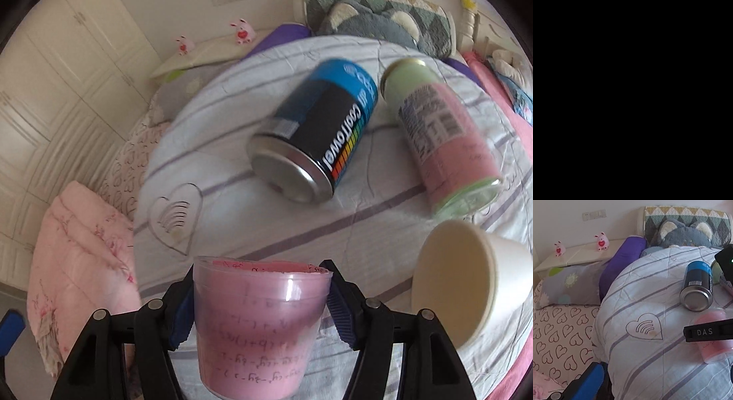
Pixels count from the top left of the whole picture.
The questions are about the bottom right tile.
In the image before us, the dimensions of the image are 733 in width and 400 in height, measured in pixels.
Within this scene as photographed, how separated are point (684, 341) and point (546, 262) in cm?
159.8

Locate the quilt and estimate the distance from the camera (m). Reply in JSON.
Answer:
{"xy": [649, 366], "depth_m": 0.219}

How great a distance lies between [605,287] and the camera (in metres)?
0.741

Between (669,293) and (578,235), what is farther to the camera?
(578,235)

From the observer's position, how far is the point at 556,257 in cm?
142.9

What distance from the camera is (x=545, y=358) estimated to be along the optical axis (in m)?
0.768

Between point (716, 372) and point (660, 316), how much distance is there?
15.0 cm

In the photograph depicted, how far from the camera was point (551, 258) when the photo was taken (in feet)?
4.730

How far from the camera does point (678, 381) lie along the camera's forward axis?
192 millimetres

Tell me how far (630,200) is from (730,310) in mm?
1274

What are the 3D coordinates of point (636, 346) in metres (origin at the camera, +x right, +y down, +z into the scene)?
(0.005, 0.078, 0.252)

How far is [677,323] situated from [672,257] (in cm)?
27.6

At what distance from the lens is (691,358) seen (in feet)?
0.703

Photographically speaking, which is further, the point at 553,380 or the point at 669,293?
the point at 553,380

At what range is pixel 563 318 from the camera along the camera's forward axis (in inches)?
39.10

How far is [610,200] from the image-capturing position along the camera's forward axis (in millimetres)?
1174

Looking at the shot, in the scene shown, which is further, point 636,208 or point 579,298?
point 636,208

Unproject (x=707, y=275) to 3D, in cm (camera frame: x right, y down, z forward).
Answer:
(14.9, -5.4, 28.7)
